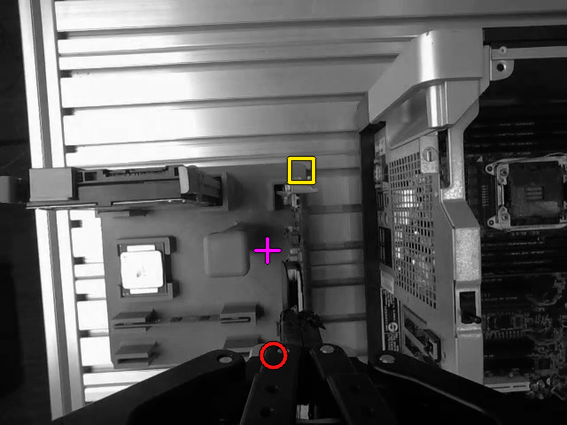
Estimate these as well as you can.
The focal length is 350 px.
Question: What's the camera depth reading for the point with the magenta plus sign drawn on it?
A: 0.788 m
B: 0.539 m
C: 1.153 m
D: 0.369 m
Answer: D

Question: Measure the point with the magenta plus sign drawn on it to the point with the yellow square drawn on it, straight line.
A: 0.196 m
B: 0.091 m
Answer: B

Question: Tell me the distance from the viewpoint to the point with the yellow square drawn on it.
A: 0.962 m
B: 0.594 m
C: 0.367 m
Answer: C

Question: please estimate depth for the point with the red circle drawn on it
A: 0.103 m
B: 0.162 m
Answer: A

